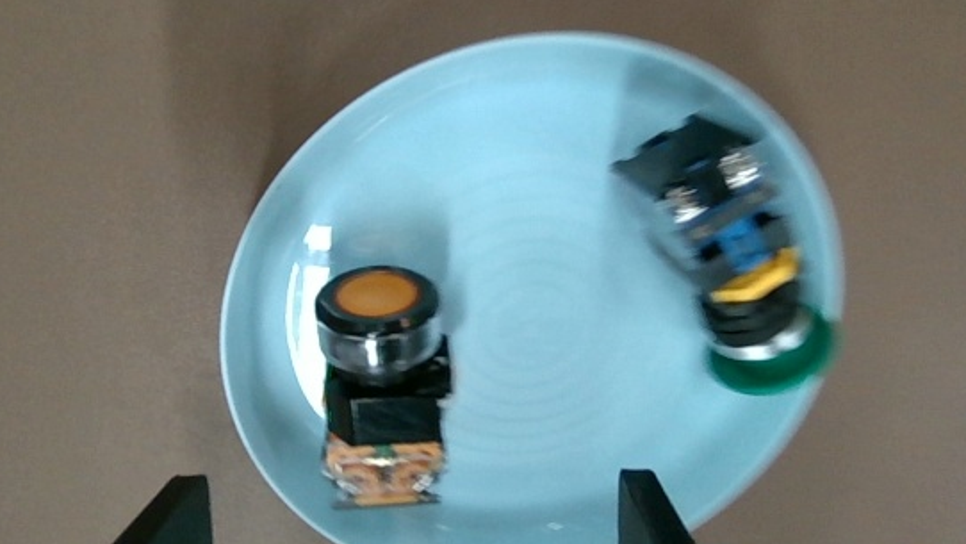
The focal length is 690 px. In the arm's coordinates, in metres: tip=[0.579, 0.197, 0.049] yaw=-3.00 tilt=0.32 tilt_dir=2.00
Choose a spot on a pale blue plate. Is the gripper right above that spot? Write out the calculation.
Pale blue plate: pixel (466, 173)
Going straight down, the gripper lands at: (414, 404)
Offset right in the picture ≈ 0.019 m
Offset up in the picture ≈ 0.057 m
Picture right, in the arm's axes = (cos(yaw), sin(yaw)) = (cos(-3.00), sin(-3.00)) = (-0.990, -0.141)
Picture up, in the arm's axes = (-sin(yaw), cos(yaw)) = (0.141, -0.990)
Move = offset right · picture right + offset up · picture up = 0.019 · (-0.990, -0.141) + 0.057 · (0.141, -0.990) = (-0.011, -0.059) m
Target = tip + move = (0.579, 0.197) + (-0.011, -0.059) = (0.568, 0.138) m
Length of the move = √((-0.011)² + (-0.059)²) = 0.060 m
Lined up (within 0.02 m)? 0.060 ≥ 0.02, so no
